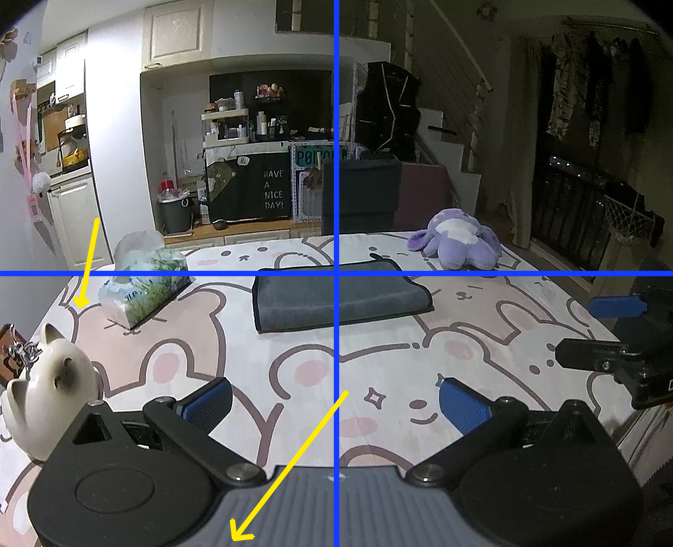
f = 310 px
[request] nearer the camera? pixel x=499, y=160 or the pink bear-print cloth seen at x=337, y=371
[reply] The pink bear-print cloth seen at x=337, y=371
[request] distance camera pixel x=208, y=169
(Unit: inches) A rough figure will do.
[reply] 76 inches
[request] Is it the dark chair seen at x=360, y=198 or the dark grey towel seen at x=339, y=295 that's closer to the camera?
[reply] The dark grey towel
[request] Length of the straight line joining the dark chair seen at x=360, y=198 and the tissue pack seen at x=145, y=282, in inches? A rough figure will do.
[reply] 44 inches
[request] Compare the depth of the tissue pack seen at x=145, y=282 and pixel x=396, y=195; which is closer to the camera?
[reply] The tissue pack seen at x=145, y=282
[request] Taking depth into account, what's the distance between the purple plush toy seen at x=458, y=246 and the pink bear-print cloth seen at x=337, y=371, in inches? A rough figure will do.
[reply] 16 inches
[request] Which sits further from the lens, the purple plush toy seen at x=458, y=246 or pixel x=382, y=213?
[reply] Pixel x=382, y=213
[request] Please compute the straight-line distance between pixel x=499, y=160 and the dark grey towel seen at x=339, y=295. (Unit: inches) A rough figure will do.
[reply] 120 inches
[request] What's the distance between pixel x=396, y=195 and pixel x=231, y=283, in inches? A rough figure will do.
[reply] 43 inches
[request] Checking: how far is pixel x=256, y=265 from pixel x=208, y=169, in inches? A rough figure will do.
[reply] 68 inches
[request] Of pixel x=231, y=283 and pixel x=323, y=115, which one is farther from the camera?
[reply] Pixel x=323, y=115
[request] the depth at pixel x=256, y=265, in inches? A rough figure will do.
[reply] 26 inches
